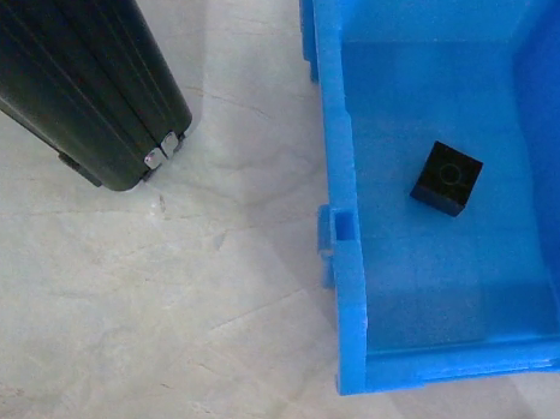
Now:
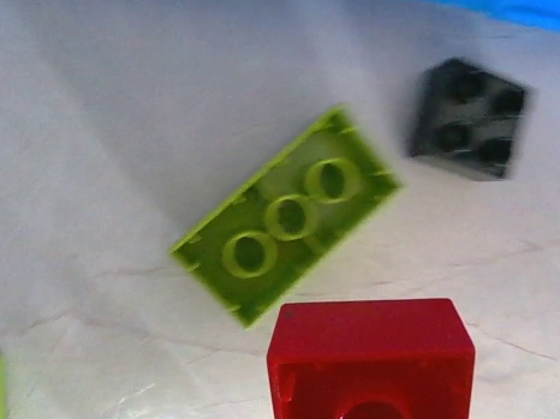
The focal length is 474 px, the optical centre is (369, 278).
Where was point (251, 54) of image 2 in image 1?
[507, 386]
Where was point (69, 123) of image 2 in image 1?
out of view
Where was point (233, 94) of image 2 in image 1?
[501, 407]
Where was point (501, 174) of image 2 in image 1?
out of view
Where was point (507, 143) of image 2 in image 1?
out of view
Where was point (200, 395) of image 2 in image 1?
out of view
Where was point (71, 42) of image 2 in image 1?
[430, 398]
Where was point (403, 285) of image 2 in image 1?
out of view
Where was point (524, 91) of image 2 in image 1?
out of view
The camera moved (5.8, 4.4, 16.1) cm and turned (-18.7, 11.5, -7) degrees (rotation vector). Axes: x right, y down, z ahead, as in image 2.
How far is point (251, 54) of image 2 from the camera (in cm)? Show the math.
Match in image 1: (507, 386)
Lens distortion: small
With the camera's turn undone = (507, 386) rotated by (18.7, -11.5, 7) degrees = (402, 238)
Disparity in y = 238 - 54 = 184 px
Pixels from centre = 238 - 278 = -40 px
Depth = (focal length * move down - pixels from centre * move ahead) / disparity = (474 * 4.4 - (-40) * 16.1) / 184 = (2085.6 - (-644)) / 184 = 2729.6 / 184 = 14.8 cm
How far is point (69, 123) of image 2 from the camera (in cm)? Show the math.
Match in image 1: out of view, so can't triangulate
Depth by eye ≈ 13.3 cm
